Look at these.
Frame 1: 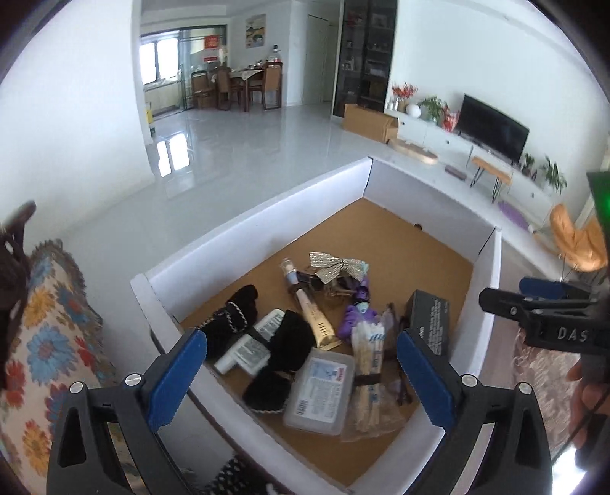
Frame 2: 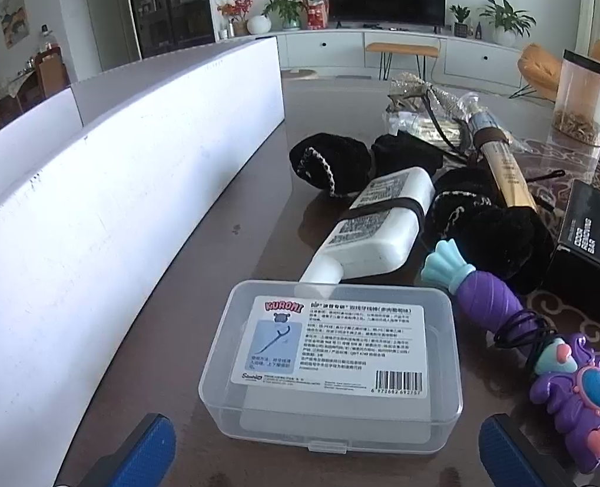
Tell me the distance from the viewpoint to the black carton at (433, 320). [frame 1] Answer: 26.1 cm
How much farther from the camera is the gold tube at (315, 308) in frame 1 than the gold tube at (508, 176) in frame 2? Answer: 6.2 cm
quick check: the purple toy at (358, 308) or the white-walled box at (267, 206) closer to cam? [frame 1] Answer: the purple toy
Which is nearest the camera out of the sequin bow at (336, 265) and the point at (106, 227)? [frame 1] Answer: the sequin bow at (336, 265)
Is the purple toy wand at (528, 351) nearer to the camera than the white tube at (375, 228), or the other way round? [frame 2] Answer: the purple toy wand
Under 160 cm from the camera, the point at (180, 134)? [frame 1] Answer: no
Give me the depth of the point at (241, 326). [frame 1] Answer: 26.1 cm
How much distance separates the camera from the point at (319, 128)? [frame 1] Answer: 255.7 cm
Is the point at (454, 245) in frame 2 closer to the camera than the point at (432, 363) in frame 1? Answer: no
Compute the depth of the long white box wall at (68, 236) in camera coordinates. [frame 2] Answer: 14.3 cm
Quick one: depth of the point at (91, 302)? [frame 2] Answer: 15.9 cm
